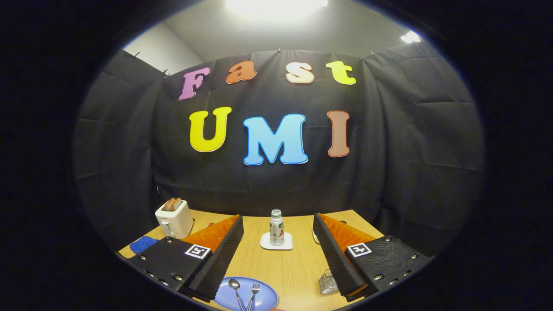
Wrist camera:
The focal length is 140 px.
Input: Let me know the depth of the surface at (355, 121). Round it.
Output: 0.72 m
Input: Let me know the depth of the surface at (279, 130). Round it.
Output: 0.73 m
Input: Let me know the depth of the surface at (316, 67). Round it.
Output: 0.69 m
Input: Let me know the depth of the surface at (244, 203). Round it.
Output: 0.77 m
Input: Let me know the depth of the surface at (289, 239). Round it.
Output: 0.53 m
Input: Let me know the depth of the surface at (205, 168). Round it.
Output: 0.76 m
